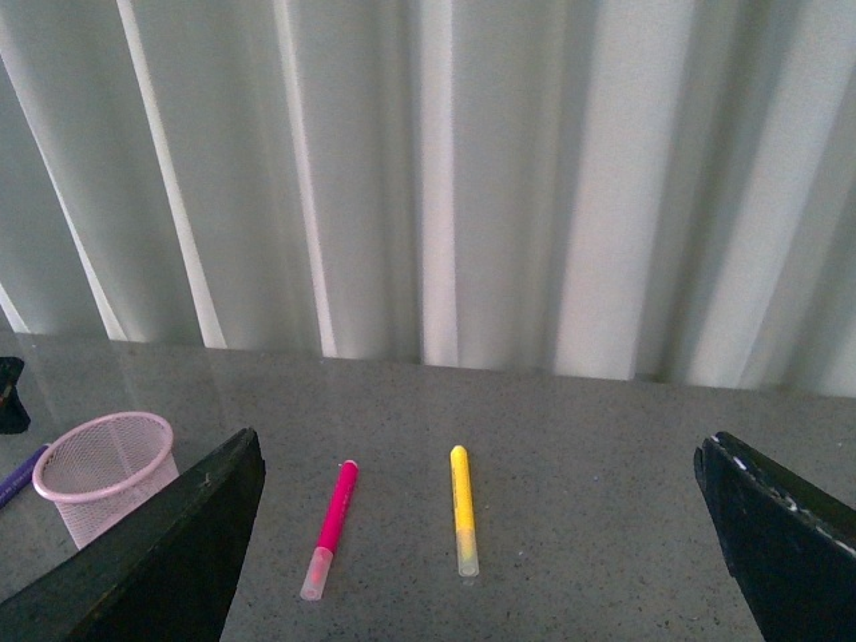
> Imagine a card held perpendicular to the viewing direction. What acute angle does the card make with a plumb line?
28 deg
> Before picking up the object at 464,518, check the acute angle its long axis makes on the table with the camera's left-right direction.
89 deg
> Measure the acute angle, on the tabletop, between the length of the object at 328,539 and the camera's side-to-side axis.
84 deg
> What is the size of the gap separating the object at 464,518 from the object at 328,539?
3.4 in
